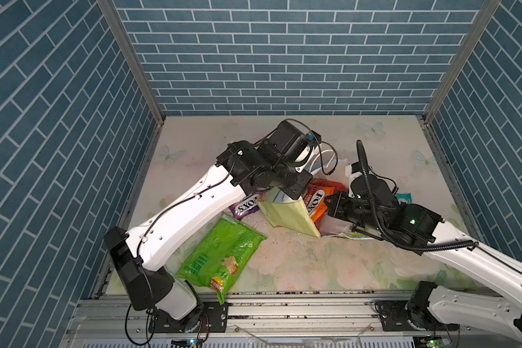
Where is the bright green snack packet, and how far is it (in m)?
(216, 262), 0.804 m
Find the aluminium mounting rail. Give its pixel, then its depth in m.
(262, 332), 0.737 m
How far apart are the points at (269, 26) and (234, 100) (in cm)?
37.3
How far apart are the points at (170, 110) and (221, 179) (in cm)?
91.6
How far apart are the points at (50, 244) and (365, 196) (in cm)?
74.6
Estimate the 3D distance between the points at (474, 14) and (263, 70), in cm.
73.7
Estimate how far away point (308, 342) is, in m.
0.72
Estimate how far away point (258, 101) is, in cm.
121.7
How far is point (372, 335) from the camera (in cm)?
73.2
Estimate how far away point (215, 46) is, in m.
1.01
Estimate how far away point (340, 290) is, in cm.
82.0
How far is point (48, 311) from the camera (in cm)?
67.2
